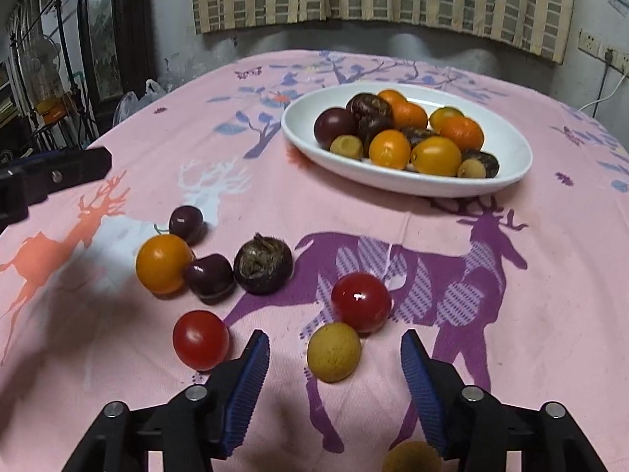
Looking at the small yellow-green round fruit at (335, 344), how wide is it?
About 2.4 cm.
What's the spatial distance between the small yellow-green round fruit at (335, 344) and the white plate at (503, 141)?
About 28.6 cm.
Work out which of the white plate and the small yellow-green round fruit at (335, 344) is closer to the camera.
The small yellow-green round fruit.
